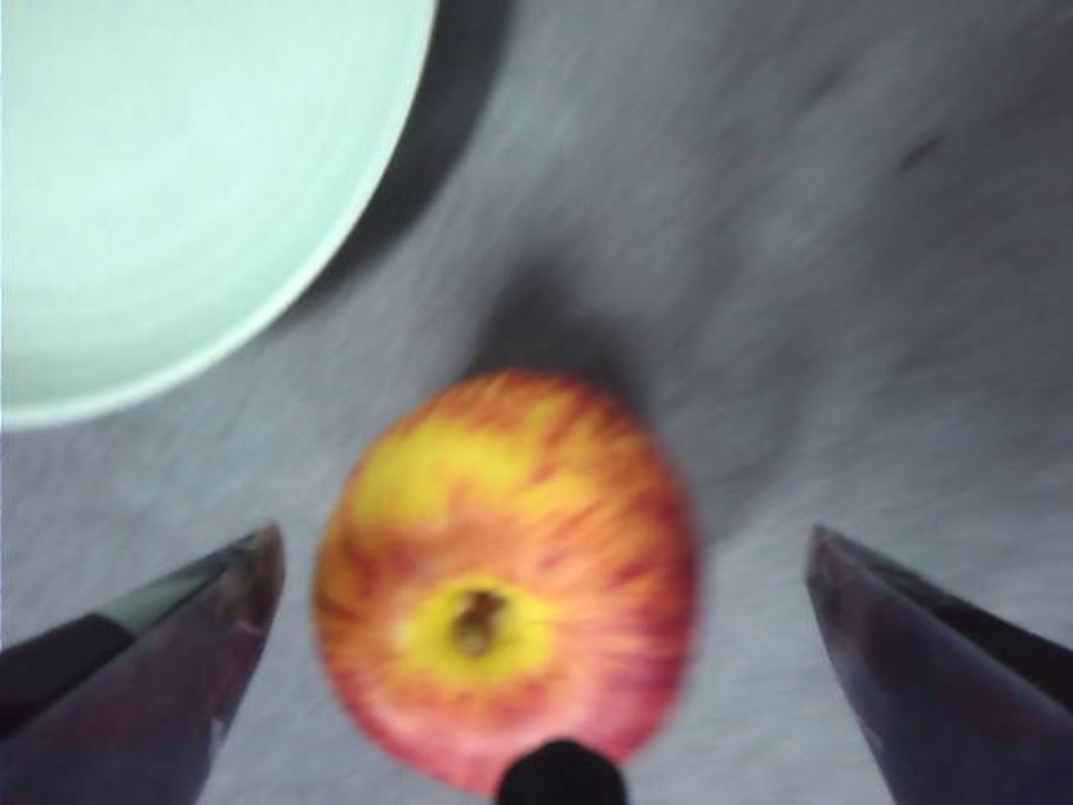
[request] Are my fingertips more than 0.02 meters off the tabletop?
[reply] Yes.
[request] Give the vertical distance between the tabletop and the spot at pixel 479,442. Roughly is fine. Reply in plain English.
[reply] Its height is 0.06 meters.
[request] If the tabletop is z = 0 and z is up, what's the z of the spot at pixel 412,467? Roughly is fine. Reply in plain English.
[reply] It's 0.06 meters up.
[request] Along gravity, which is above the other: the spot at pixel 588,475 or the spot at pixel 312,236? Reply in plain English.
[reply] The spot at pixel 588,475 is higher.
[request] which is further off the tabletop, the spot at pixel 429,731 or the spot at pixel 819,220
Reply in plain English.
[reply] It's the spot at pixel 429,731.
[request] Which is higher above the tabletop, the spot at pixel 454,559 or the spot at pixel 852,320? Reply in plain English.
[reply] It's the spot at pixel 454,559.
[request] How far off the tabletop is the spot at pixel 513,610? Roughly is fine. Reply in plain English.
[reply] Its height is 0.06 meters.
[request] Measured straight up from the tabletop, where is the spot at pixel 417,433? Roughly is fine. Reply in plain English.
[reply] Its height is 0.06 meters.
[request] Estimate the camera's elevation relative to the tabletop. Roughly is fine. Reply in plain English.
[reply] The camera is at 0.18 meters.
